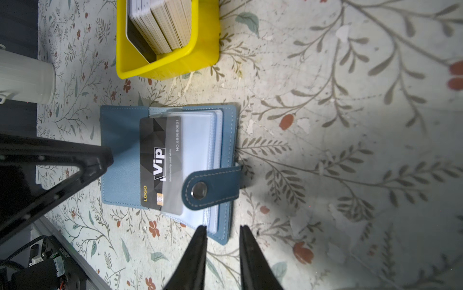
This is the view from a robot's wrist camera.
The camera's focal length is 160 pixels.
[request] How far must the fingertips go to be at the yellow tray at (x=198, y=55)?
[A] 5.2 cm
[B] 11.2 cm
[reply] [B]
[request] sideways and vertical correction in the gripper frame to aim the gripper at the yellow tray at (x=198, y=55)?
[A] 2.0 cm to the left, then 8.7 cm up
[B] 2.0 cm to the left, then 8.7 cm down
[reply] [A]
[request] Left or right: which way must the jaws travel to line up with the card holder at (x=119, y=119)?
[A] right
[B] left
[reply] [B]
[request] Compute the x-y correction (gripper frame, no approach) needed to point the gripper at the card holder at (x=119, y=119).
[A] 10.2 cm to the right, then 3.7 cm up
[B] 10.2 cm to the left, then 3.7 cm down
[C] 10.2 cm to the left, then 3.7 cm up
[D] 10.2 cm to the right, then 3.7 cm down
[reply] [C]
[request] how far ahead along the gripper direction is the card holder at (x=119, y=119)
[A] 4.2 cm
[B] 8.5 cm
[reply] [B]
